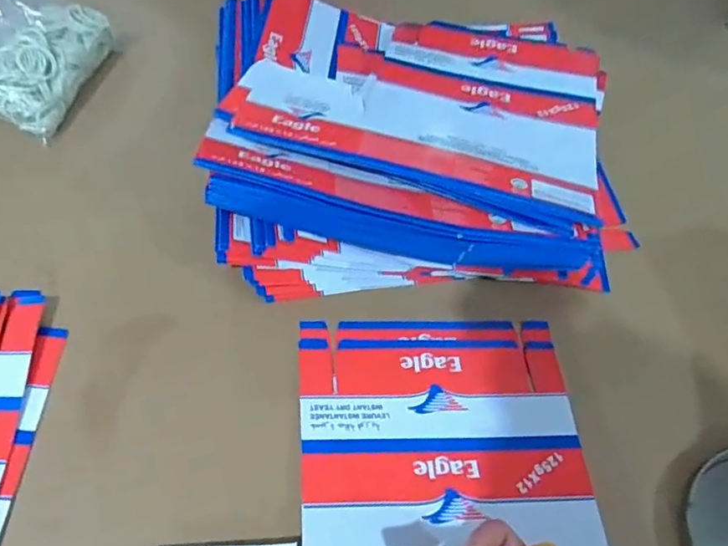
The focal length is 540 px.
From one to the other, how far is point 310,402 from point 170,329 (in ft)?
0.46

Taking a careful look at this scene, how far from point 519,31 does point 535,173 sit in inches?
9.85

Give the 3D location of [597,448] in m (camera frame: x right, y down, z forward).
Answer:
(0.196, 0.150, 0.461)

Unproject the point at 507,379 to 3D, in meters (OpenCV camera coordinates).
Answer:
(0.125, 0.095, 0.480)

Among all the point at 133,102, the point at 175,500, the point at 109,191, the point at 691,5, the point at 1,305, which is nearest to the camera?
the point at 175,500

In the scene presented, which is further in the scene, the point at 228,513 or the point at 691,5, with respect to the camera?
the point at 691,5

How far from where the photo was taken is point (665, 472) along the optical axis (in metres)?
0.46

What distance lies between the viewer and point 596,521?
0.43 m

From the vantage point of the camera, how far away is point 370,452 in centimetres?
42.5

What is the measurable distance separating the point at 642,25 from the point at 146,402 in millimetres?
893

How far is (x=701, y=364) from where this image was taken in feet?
1.71

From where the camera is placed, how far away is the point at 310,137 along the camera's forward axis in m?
0.51

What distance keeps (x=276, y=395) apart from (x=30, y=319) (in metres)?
0.22

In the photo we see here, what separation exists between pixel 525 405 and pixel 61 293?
42.2 centimetres

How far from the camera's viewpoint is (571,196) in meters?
0.51

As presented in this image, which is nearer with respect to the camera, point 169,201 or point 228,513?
point 228,513

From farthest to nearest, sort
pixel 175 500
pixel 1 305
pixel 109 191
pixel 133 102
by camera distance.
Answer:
pixel 133 102, pixel 109 191, pixel 1 305, pixel 175 500

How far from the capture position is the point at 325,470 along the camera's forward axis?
1.349 ft

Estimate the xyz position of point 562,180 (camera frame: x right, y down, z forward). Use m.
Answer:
(0.182, -0.084, 0.527)

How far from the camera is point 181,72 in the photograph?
2.115 feet

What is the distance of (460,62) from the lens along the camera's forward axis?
25.12 inches

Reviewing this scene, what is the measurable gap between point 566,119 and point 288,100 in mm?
293

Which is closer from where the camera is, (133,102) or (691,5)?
(133,102)
